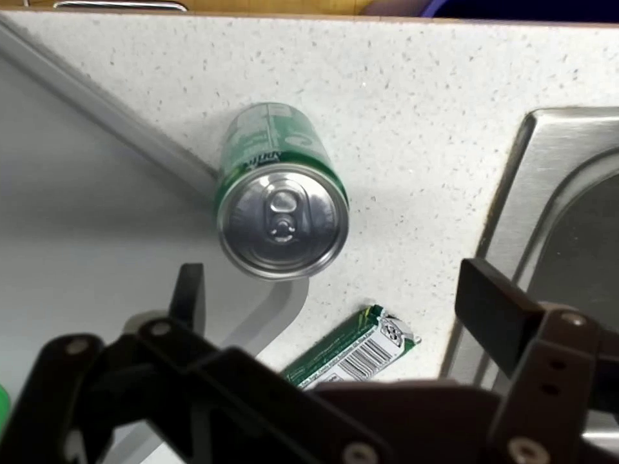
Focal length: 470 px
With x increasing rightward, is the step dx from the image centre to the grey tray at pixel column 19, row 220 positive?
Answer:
no
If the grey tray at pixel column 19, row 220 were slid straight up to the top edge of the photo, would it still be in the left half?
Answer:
yes
